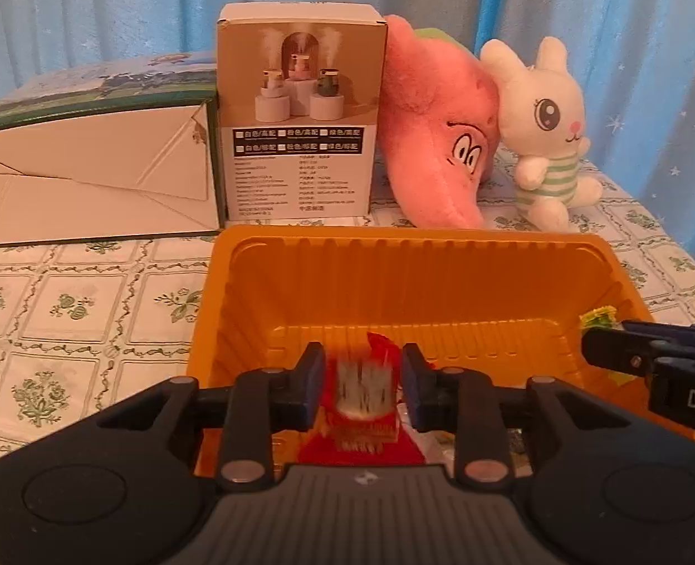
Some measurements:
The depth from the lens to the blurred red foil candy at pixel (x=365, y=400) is 14 cm.
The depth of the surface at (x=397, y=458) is 14 cm.
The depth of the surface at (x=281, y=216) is 38 cm.
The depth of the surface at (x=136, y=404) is 8 cm.
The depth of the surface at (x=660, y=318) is 31 cm.
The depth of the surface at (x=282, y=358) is 26 cm.
